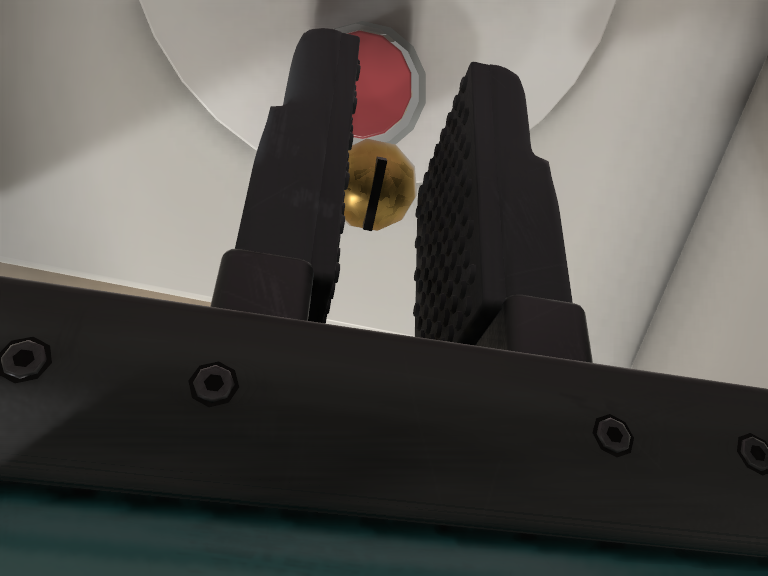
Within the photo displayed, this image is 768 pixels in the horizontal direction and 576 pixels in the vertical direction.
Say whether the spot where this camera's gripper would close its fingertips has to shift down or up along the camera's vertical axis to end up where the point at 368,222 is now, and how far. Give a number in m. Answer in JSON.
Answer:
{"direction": "down", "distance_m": 0.018}

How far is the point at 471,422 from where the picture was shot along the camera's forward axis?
0.219 ft

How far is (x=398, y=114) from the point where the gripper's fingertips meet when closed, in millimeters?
71

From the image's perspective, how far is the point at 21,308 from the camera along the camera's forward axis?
0.206 feet

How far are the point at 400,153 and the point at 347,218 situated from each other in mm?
19

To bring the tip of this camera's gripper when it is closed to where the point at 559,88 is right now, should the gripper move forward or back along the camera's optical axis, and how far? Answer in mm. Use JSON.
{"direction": "forward", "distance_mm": 91}

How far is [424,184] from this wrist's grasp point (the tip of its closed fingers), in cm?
1.6

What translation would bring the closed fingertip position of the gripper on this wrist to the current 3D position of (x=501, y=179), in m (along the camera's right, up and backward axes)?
(0.016, -0.016, 0.030)

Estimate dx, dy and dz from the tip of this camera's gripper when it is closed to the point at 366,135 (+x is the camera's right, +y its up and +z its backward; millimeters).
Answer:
(-7, 15, -70)

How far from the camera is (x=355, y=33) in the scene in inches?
7.32

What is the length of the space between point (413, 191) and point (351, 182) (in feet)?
0.049

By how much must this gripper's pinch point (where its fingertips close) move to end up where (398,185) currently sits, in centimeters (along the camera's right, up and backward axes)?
(0.1, -1.0, -1.3)

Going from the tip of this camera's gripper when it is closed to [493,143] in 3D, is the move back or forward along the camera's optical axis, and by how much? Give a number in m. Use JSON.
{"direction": "back", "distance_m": 0.025}

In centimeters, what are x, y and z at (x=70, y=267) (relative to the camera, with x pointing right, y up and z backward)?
(-11.7, 0.8, -23.6)

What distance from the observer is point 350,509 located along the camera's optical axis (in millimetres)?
60

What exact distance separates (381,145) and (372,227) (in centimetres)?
1.9

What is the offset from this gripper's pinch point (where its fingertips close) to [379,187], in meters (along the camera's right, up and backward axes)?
(-0.003, -0.011, -0.011)

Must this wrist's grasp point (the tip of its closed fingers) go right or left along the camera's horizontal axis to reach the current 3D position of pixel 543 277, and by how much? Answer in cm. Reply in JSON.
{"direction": "right", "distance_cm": 2.0}

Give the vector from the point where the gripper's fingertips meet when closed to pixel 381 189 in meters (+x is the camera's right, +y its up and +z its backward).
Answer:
(-0.002, -0.011, -0.012)

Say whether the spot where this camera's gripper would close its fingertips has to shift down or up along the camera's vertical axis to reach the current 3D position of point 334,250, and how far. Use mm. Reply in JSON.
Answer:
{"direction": "down", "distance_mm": 28}
